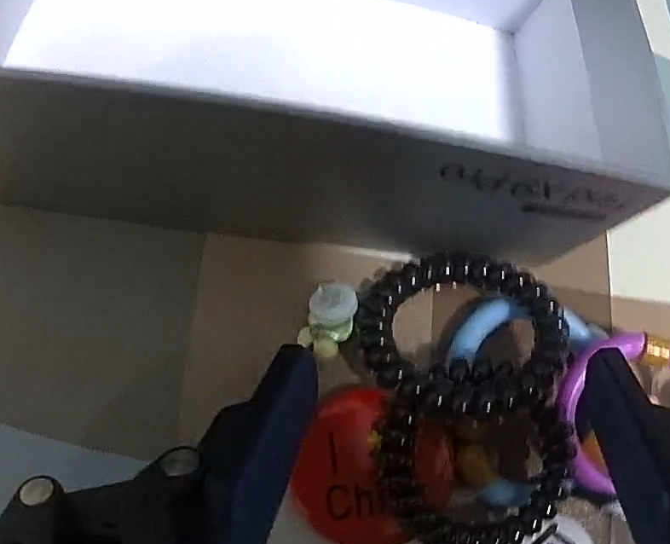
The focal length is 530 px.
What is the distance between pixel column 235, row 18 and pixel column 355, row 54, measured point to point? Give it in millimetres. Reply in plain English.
My estimate is 41 millimeters.
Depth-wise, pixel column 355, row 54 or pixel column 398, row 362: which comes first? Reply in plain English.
Pretty sure it's pixel column 398, row 362.
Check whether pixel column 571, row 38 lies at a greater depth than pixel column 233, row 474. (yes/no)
Yes.
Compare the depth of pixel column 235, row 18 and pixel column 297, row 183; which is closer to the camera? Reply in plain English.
pixel column 297, row 183
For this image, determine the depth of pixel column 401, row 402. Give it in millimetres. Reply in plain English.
120 millimeters from the camera.
